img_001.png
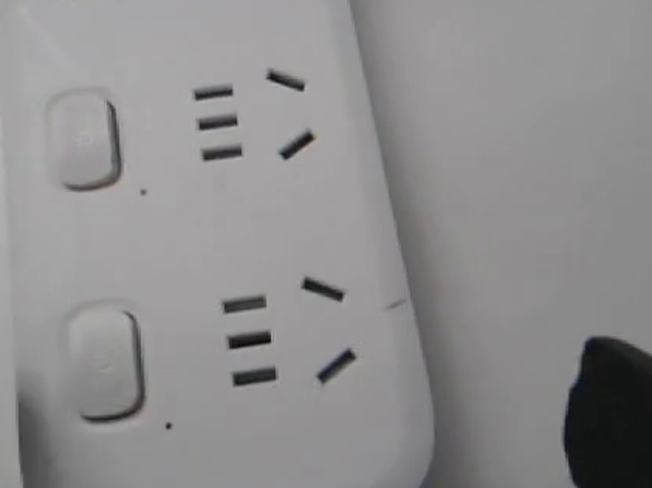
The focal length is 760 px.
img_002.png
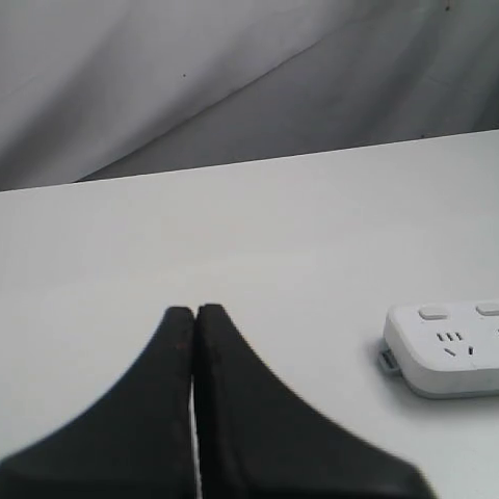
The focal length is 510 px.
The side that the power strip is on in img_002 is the right.
